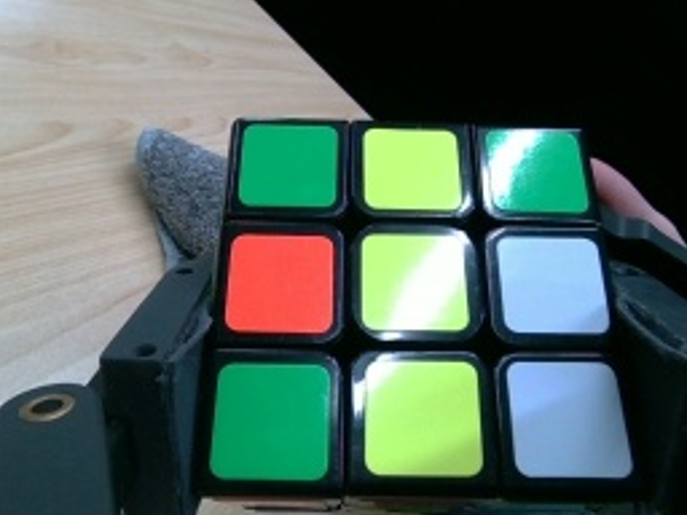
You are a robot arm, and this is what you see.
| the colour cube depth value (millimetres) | 85 |
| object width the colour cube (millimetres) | 60 |
